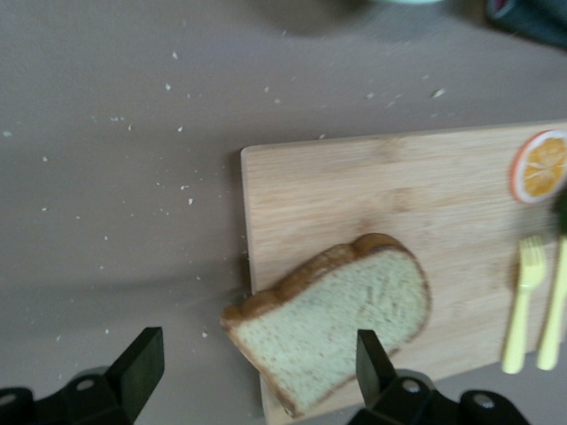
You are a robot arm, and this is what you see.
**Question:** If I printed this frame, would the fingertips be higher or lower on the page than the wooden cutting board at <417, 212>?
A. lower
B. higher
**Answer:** A

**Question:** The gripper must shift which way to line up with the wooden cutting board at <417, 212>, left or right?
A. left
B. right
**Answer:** B

